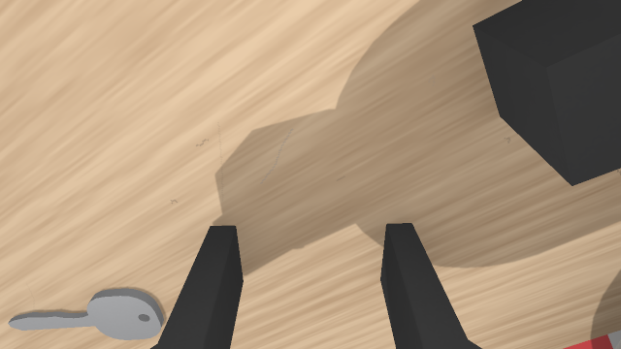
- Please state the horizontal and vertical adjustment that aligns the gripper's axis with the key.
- left 7.1 cm, then down 2.7 cm
